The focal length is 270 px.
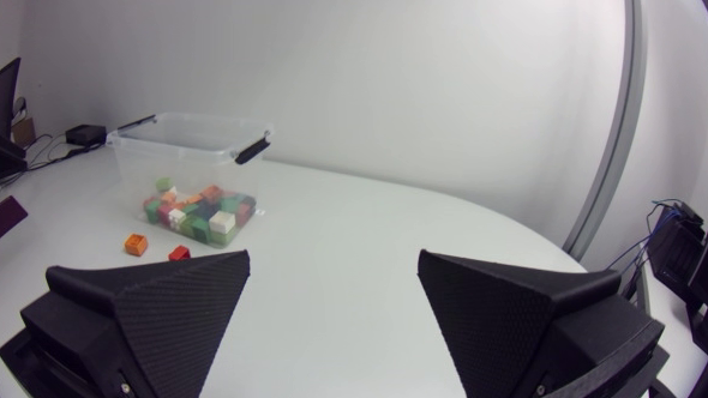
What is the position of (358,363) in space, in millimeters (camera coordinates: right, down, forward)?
(8, 196, 282)

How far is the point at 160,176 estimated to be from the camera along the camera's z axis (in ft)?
1.17

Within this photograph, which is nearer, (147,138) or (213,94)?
(147,138)

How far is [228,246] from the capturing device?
0.42 metres

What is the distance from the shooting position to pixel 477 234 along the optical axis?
0.58 metres

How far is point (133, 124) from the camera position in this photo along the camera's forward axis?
38.5 cm

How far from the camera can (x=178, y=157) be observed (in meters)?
0.31

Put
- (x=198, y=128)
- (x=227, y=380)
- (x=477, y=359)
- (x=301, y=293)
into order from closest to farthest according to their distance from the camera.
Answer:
(x=477, y=359) → (x=227, y=380) → (x=301, y=293) → (x=198, y=128)

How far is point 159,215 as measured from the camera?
41.0 cm

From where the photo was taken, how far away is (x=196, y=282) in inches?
2.73

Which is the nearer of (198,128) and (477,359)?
(477,359)

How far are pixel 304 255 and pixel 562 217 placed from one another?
2.852ft

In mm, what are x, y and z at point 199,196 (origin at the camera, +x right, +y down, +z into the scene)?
(-226, -3, 357)

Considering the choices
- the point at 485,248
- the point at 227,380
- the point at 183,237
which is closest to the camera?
the point at 227,380

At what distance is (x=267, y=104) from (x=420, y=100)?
419 mm

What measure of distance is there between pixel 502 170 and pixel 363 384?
2.246ft

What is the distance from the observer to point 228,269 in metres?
0.09

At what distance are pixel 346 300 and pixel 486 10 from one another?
732mm

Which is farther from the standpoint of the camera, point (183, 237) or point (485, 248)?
point (485, 248)

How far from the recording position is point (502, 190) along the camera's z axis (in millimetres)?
740

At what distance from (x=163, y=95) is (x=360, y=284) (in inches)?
34.32

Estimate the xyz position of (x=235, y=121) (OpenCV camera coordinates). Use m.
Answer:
(-0.224, -0.147, 0.471)
